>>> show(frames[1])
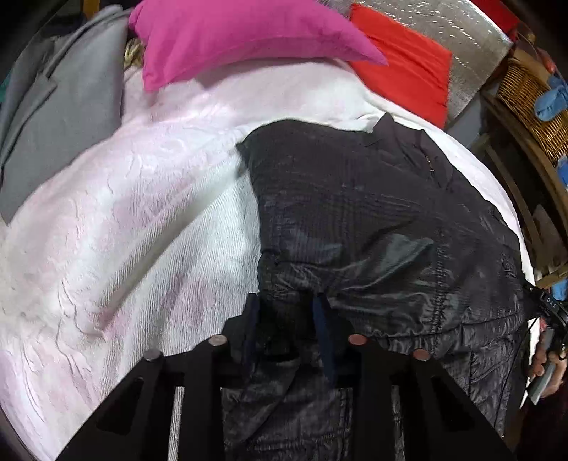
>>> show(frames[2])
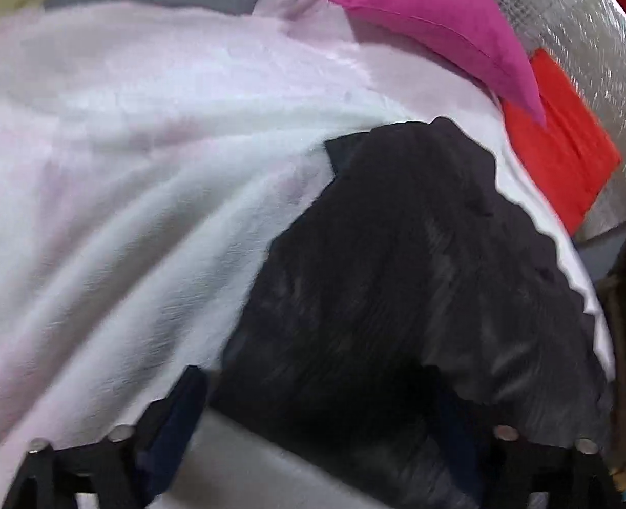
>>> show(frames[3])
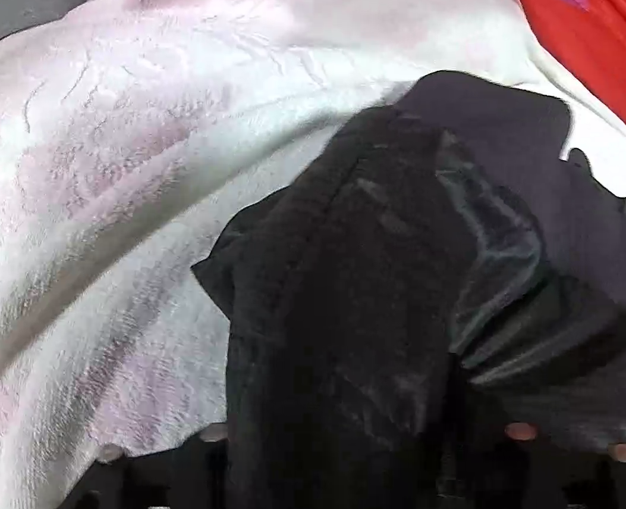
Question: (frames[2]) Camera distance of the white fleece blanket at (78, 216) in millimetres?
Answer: 111 mm

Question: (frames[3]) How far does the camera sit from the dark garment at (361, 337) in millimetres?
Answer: 90 mm

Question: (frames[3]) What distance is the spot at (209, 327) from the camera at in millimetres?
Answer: 124 mm

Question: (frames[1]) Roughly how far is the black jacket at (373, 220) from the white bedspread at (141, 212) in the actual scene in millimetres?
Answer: 191 mm

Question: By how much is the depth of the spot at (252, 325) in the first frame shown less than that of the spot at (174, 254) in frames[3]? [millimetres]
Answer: 42 mm

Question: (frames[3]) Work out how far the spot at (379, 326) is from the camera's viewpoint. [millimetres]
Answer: 92 mm

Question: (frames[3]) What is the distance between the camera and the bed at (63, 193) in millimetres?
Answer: 128 mm

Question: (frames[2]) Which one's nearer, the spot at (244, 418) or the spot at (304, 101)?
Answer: the spot at (244, 418)

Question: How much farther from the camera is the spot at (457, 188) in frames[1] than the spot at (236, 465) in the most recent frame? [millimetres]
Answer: 189 mm

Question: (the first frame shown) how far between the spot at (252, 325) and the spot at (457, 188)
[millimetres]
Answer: 366 mm

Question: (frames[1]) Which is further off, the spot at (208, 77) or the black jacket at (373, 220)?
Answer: the spot at (208, 77)

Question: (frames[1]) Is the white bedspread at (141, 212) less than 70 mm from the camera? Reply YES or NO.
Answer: NO

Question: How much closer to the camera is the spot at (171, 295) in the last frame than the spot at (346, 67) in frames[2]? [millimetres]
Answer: 208 mm

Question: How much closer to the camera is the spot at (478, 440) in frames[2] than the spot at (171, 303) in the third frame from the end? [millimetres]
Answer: 73 mm

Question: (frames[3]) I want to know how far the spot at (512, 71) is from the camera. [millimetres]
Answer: 276 mm

